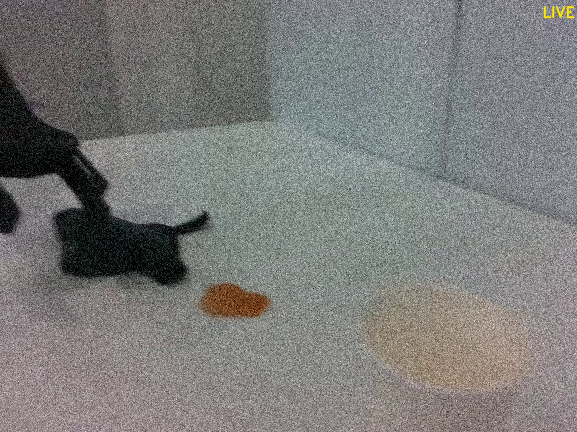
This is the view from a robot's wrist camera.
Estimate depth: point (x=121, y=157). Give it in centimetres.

74 centimetres

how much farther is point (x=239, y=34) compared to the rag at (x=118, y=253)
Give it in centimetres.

84 centimetres

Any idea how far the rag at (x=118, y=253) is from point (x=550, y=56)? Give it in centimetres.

44 centimetres

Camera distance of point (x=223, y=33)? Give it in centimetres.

131 centimetres

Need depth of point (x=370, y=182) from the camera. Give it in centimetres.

67 centimetres

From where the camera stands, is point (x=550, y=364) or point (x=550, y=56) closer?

point (x=550, y=364)

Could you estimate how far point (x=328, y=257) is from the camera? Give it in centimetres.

48 centimetres

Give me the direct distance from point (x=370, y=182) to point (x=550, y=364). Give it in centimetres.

35 centimetres

